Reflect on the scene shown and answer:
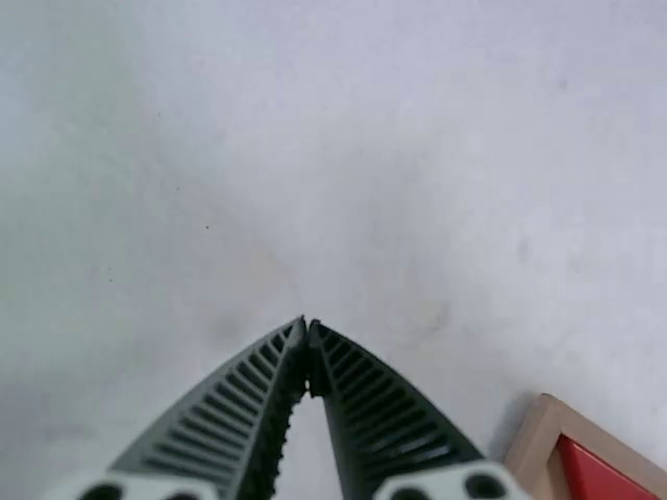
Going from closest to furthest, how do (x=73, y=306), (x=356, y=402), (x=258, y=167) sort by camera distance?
(x=356, y=402), (x=73, y=306), (x=258, y=167)

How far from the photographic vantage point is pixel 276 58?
195 millimetres

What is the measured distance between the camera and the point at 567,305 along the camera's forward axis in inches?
7.48

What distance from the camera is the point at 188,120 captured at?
0.18 metres

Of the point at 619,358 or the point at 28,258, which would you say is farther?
the point at 619,358

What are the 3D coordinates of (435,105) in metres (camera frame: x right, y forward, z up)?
(0.043, 0.201, 0.062)

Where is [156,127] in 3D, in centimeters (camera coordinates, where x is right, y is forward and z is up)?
(-6.8, 18.1, 4.7)

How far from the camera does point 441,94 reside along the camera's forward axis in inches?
8.00

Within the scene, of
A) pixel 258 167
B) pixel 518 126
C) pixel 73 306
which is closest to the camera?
pixel 73 306

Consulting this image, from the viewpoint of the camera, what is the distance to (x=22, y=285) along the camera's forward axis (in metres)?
0.16

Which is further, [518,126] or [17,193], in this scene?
[518,126]

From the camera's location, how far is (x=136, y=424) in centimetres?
15.7

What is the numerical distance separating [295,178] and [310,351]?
8.5cm

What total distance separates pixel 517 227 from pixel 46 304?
179mm

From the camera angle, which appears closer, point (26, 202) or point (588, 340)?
point (26, 202)

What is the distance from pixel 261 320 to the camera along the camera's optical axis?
0.17m

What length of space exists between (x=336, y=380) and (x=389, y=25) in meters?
0.17

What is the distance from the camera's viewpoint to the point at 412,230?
0.19 meters

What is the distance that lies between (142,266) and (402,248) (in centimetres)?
9.7

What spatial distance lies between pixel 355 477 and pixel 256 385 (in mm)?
31

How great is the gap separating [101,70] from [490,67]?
0.532 ft

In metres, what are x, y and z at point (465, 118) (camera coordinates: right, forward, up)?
(0.056, 0.202, 0.057)

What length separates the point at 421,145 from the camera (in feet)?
0.64
